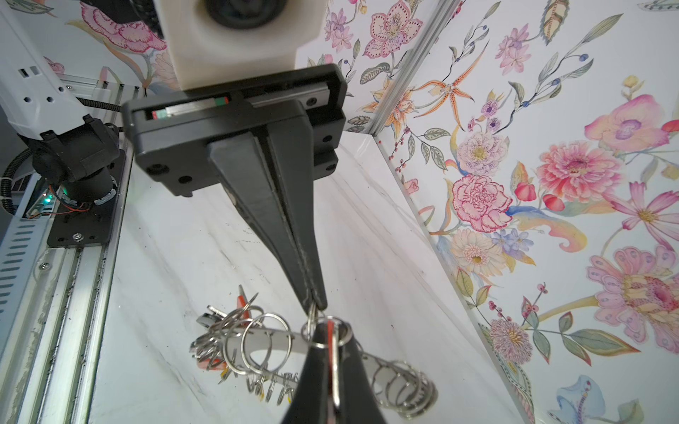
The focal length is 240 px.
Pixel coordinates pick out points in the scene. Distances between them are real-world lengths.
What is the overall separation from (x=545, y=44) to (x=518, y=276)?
47.5cm

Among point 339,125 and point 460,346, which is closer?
point 339,125

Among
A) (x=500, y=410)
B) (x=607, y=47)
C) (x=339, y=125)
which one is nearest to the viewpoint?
(x=339, y=125)

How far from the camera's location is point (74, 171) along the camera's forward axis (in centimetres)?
31.8

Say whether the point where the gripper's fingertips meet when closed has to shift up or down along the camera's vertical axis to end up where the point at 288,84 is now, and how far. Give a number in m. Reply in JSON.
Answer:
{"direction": "up", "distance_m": 0.105}

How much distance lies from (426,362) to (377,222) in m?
0.316

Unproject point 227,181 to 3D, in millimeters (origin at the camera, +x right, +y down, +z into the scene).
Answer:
(-42, -7, 97)

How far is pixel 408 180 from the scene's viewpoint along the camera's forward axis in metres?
0.826

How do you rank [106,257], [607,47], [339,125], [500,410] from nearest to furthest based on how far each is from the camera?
[339,125] < [106,257] < [607,47] < [500,410]

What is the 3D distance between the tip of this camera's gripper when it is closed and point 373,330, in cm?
43.8

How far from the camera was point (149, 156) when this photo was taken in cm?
9.4

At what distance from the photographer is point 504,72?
22.24 inches

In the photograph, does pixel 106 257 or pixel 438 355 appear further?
pixel 438 355

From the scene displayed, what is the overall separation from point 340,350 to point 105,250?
18.98 inches

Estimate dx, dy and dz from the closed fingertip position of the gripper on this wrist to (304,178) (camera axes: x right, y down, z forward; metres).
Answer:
(-0.011, -0.060, 0.011)

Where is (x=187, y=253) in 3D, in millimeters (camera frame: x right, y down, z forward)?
(-256, 89, 424)

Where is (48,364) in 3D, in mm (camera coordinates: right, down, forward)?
(-351, 192, 296)

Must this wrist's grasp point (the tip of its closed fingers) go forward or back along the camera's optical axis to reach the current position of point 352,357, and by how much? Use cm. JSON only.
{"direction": "back", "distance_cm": 2.1}

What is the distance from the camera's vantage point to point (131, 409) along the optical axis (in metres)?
0.298

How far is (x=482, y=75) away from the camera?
0.608m

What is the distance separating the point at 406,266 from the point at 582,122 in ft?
1.451

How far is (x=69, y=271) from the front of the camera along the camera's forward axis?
1.149 ft

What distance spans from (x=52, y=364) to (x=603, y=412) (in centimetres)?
88.1

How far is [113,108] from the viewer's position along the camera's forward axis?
1.750 ft

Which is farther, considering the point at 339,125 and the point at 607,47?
the point at 607,47

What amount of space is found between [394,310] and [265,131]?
20.33 inches

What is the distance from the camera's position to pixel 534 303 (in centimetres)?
52.5
